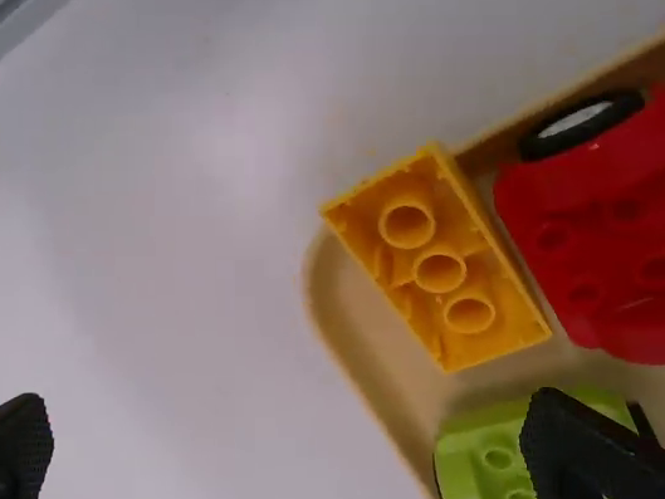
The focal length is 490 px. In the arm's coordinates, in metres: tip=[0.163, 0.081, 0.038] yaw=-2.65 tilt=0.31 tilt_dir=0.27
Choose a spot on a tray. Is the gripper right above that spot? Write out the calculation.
Tray: at (347, 309)
Where the gripper would land: (352, 269)
Gap right in the picture ≈ -0.001 m
Gap up in the picture ≈ -0.014 m
Picture right, in the arm's axes = (cos(yaw), sin(yaw)) = (cos(-2.65), sin(-2.65)) = (-0.882, -0.472)
Picture up, in the arm's axes = (-sin(yaw), cos(yaw)) = (0.472, -0.882)
Move = gap right * picture right + gap up * picture up = -0.001 * (-0.882, -0.472) + (-0.014) * (0.472, -0.882) = (-0.006, 0.013) m
Goal = tip + move = (0.163, 0.081) + (-0.006, 0.013) = (0.157, 0.094) m
Distance to move = sqrt((-0.006)^2 + 0.013^2) = 0.014 m
Lined up (within 0.02 m)? 0.014 < 0.02, so yes
